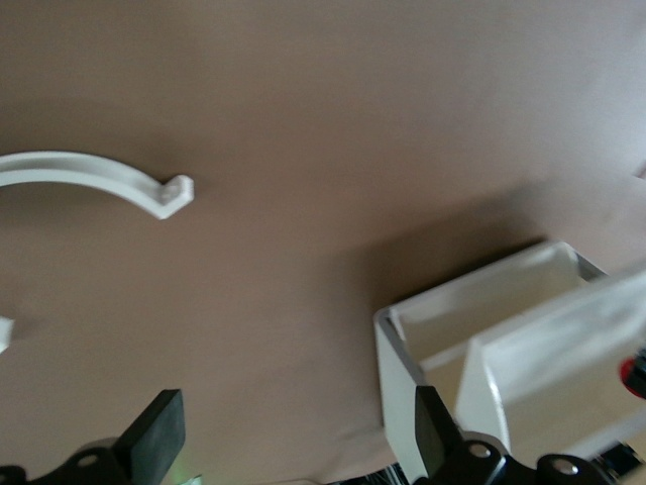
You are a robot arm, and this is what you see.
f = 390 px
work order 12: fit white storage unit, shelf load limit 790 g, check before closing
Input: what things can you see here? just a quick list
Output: white open box-like piece, curved white piece, black gripper fingers, brown surface
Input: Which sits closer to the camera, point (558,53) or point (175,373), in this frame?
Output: Point (558,53)
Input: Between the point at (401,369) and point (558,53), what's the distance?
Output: 13.3 inches
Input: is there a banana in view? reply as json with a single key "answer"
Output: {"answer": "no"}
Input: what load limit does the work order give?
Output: 790 g
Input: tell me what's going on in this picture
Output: a gripper's black fingers reach in over a brown surface with a white open box-like piece on the right and a curved white piece on the left.
